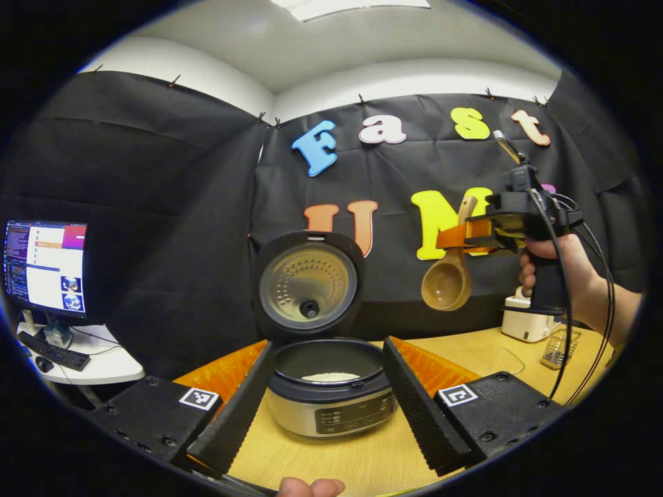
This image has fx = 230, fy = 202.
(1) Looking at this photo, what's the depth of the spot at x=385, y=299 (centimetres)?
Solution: Maybe 77.5 cm.
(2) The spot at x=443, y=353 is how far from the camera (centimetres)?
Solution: 54.8 cm from the camera.
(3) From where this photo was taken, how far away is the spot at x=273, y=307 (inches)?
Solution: Roughly 16.2 in.
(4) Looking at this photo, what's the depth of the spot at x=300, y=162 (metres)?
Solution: 1.016 m or so.
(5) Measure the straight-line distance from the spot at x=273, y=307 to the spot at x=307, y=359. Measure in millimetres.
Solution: Close to 148 mm.
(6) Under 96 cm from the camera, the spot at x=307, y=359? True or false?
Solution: True
